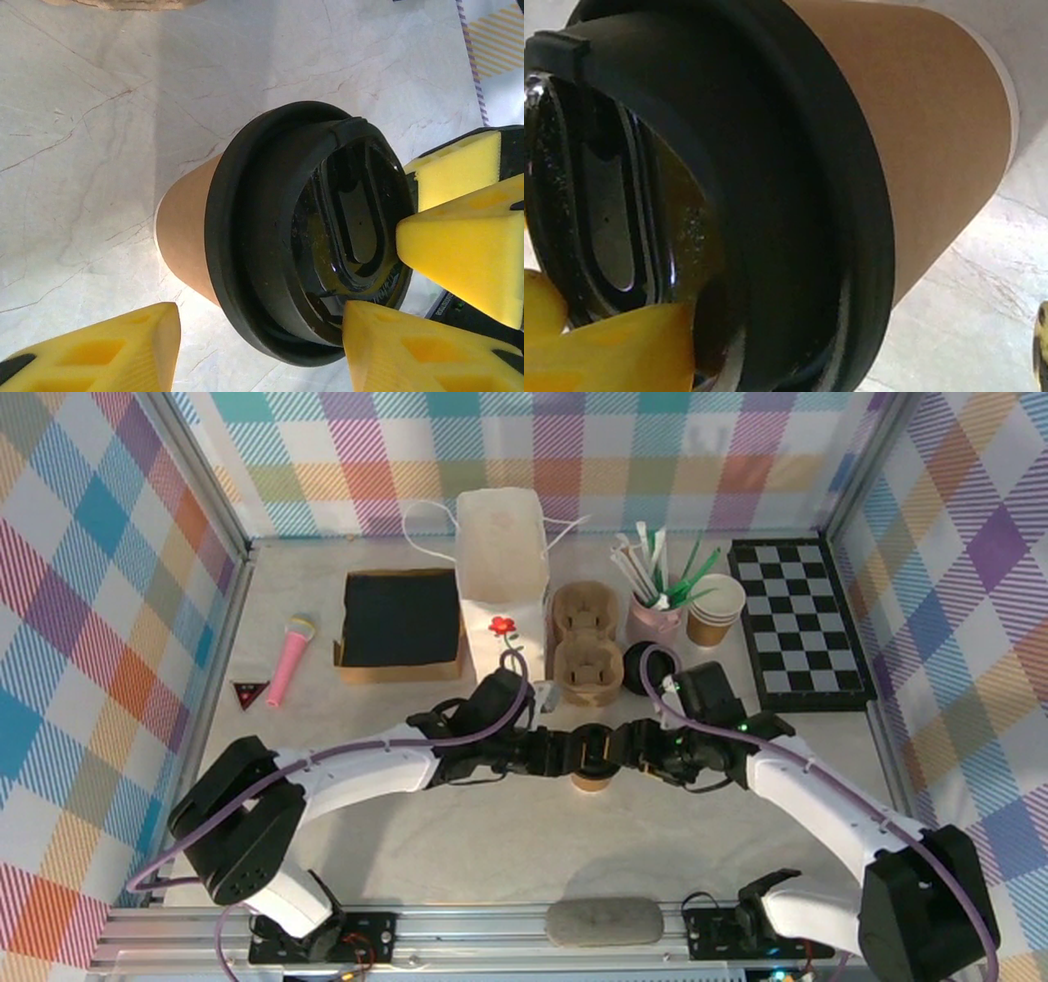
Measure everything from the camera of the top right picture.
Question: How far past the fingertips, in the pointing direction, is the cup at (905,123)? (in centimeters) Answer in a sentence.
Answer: Along the gripper's pointing direction, the cup at (905,123) lies ahead of the fingertips by 2.4 cm.

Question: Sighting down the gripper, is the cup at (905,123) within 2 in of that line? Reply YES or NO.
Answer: YES

